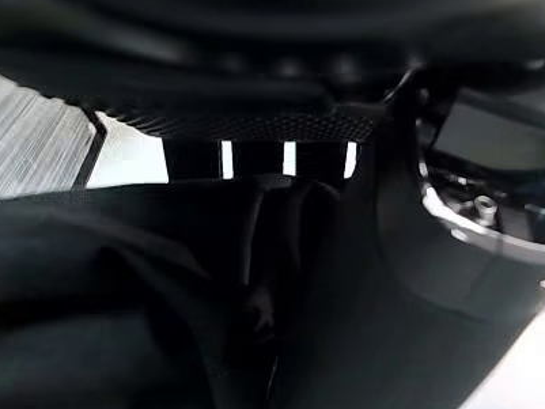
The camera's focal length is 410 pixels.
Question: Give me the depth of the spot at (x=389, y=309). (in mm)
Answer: 74 mm

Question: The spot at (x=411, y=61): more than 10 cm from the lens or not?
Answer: nope

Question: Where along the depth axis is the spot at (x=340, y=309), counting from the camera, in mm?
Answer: 82 mm

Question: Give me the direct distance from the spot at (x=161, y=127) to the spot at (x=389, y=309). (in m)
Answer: 0.064 m

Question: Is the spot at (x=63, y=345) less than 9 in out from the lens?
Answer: yep

